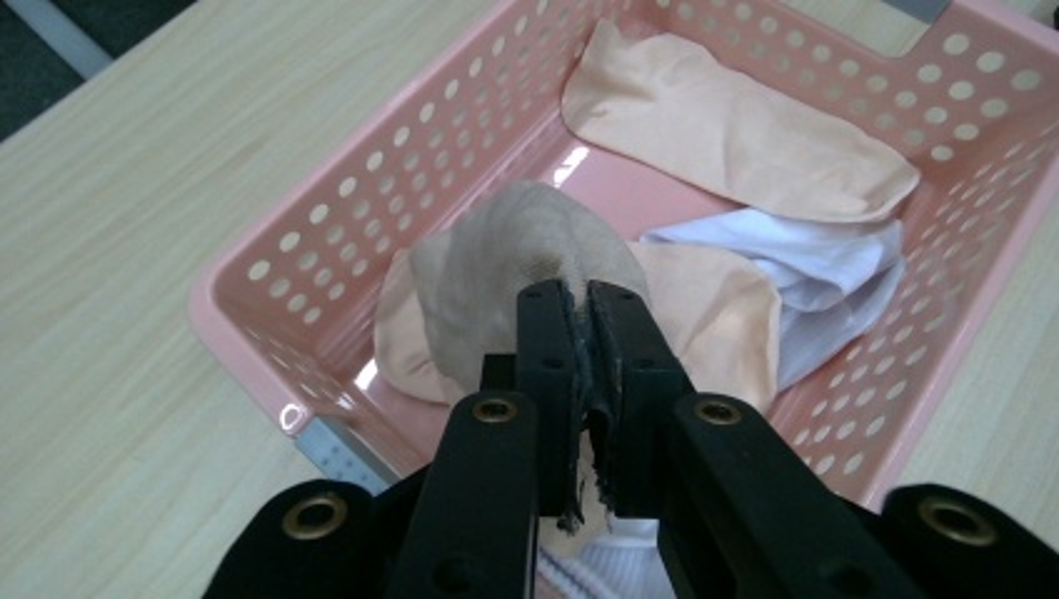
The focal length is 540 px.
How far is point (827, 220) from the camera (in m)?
0.255
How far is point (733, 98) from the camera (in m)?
0.297
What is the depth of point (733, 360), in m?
0.228
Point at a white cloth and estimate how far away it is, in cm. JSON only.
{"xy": [832, 265], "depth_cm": 22.4}
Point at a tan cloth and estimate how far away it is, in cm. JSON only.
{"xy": [675, 111], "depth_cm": 29.5}
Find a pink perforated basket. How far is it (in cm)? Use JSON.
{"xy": [957, 101], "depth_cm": 24.4}
